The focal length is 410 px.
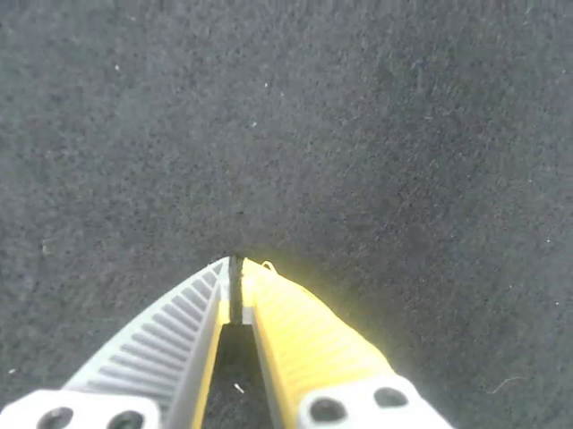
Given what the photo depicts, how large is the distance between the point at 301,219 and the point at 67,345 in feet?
0.272

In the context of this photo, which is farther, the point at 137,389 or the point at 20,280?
the point at 20,280

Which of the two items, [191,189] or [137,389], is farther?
[191,189]

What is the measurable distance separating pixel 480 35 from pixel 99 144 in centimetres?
14.6

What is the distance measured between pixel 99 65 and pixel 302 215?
0.079m

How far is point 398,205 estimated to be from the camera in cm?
15.6

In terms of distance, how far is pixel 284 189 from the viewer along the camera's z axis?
144 mm

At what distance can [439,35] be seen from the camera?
0.155 m

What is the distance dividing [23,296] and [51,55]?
6.8 centimetres

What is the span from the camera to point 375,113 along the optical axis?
0.496 ft

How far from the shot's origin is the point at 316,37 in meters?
0.142

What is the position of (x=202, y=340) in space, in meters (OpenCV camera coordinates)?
(-0.017, 0.031, 0.095)

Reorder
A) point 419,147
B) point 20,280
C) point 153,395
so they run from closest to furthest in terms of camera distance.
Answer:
point 153,395 < point 20,280 < point 419,147

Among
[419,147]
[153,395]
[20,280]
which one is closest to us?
[153,395]

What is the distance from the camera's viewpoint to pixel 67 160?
11.7 centimetres

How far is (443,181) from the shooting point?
16.0 cm

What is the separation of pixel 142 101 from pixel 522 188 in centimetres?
15.1

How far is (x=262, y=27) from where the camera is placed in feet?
0.446

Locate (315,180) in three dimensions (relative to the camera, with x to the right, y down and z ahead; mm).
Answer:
(14, -10, 146)

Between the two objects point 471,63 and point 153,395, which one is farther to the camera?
point 471,63

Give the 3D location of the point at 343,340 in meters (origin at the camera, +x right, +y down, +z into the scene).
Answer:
(0.015, 0.029, 0.091)

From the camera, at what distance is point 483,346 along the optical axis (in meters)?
0.169

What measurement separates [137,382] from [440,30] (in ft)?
0.510
